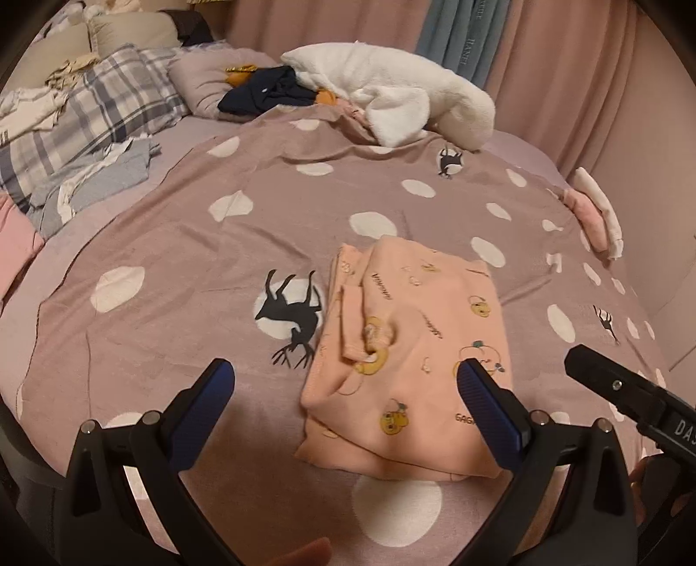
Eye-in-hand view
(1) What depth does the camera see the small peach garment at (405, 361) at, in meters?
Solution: It's 0.178 m away.
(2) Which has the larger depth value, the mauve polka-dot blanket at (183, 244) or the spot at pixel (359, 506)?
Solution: I'd go with the mauve polka-dot blanket at (183, 244).
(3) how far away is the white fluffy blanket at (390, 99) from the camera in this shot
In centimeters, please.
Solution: It's 47.4 cm away.
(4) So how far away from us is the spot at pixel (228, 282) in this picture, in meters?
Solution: Maybe 0.228 m.
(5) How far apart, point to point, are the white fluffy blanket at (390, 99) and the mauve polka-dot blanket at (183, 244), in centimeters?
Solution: Roughly 50.3 cm.
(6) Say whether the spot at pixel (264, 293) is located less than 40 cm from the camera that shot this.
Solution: yes
